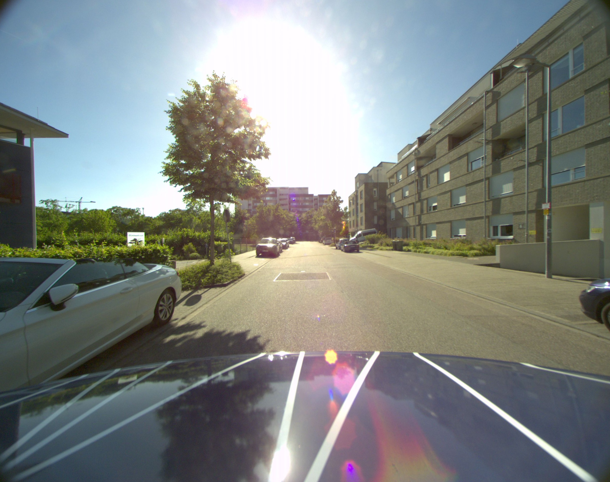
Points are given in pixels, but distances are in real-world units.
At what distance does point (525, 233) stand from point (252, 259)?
19061mm

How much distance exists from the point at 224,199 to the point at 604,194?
17857 millimetres

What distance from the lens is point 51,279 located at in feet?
7.96

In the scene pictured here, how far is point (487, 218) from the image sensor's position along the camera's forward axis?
1804cm

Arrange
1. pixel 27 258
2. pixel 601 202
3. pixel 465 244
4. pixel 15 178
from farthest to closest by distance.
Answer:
1. pixel 465 244
2. pixel 601 202
3. pixel 15 178
4. pixel 27 258

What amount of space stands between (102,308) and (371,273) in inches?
387

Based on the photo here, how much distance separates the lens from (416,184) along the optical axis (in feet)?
95.4

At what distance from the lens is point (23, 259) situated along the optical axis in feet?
16.5

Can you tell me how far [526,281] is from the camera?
792 cm

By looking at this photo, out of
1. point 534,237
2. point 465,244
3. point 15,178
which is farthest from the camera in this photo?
point 465,244

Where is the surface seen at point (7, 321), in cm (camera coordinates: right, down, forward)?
(-262, 71, 191)

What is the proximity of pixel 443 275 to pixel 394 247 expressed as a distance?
46.0 ft

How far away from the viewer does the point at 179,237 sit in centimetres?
1919

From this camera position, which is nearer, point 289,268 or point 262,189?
point 262,189

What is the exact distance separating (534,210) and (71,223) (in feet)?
331

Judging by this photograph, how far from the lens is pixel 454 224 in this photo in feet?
72.8

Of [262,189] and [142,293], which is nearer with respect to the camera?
[142,293]

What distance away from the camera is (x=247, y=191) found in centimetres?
746

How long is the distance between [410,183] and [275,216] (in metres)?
27.4

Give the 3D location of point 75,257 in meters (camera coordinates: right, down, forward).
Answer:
(-6.55, 0.46, 6.22)

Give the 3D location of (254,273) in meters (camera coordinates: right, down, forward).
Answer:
(-2.52, 1.63, 10.93)

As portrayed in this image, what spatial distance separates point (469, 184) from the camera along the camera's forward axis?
19.9 meters

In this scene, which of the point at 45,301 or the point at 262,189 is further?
the point at 262,189
